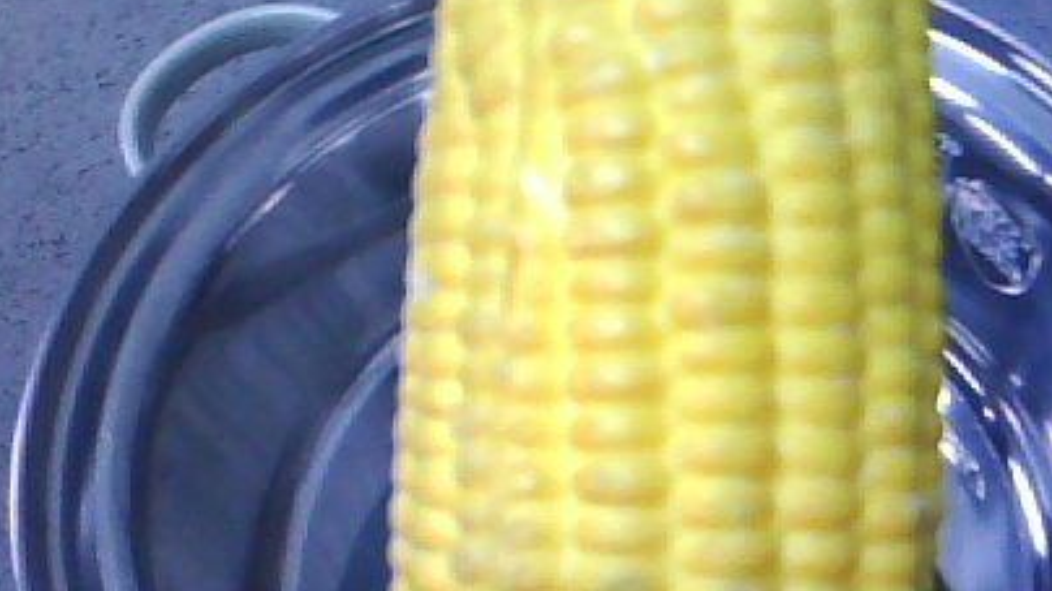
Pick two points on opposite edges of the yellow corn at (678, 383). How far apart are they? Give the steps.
Real size: about 4.0 cm
Edge pixels: (404, 379), (936, 387)
Size in pixels = sqrt((936 - 404)^2 + (387 - 379)^2) = 532 px
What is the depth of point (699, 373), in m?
0.087
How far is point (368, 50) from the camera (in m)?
0.306
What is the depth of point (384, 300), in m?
0.329
